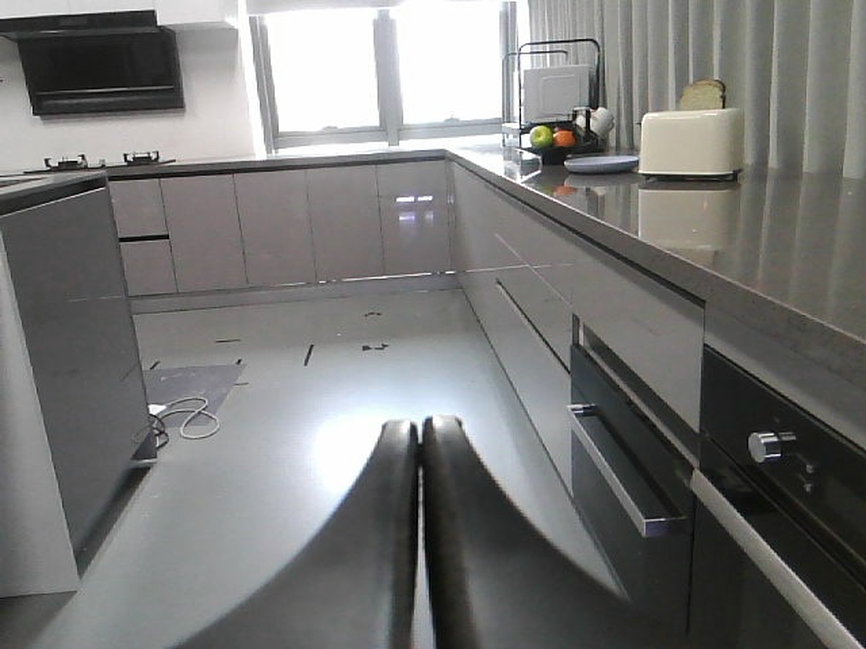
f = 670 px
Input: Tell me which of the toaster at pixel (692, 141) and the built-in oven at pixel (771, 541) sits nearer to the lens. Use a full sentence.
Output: Weighing the toaster at pixel (692, 141) against the built-in oven at pixel (771, 541) for camera distance, the nearer is the built-in oven.
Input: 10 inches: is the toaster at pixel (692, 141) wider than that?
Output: no
